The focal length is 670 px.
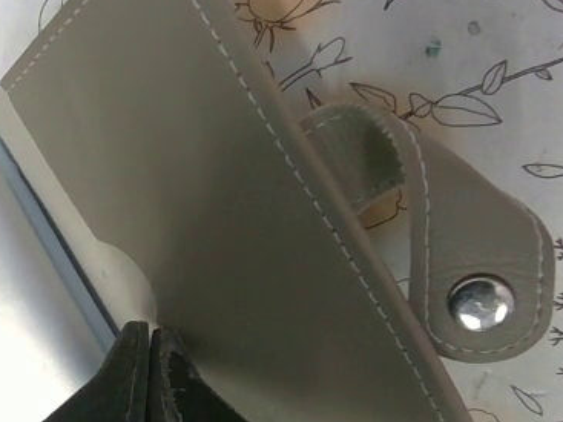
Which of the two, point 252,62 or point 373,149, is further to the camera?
point 373,149

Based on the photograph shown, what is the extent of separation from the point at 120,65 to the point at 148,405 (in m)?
0.062

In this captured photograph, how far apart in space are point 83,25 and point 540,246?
3.46 inches

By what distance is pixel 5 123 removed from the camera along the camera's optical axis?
0.143 m

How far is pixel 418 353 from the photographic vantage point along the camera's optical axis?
11.3 centimetres

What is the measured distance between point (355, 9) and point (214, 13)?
3.6cm

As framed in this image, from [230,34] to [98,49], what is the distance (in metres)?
0.028

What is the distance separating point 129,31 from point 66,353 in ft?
0.246

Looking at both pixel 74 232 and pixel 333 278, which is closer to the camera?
pixel 333 278

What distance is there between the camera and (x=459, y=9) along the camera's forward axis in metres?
0.132

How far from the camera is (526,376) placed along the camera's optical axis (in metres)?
0.143

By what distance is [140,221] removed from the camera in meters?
0.133

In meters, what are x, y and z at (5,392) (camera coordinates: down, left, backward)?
(0.043, 0.065, -0.147)

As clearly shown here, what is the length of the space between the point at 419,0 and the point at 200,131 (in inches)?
1.91

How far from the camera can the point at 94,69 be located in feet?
0.409

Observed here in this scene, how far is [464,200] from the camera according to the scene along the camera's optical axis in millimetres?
115

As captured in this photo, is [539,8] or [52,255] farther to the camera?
[52,255]

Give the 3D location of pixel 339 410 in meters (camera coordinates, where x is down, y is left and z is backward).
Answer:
(0.037, -0.010, -0.123)

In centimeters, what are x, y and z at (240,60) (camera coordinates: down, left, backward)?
(-2.5, 0.7, -11.1)

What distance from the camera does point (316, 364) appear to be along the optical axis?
0.123m

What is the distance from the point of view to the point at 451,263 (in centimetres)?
11.4
